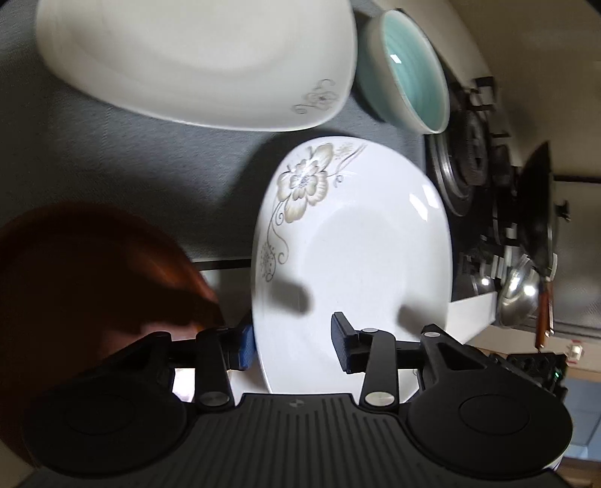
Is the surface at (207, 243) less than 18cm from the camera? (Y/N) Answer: Y
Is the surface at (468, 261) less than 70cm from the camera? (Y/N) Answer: Y
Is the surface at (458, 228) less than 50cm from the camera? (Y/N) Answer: Y
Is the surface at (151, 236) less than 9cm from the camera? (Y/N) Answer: N
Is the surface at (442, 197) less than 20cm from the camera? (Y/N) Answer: N
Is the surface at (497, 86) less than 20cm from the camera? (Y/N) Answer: N
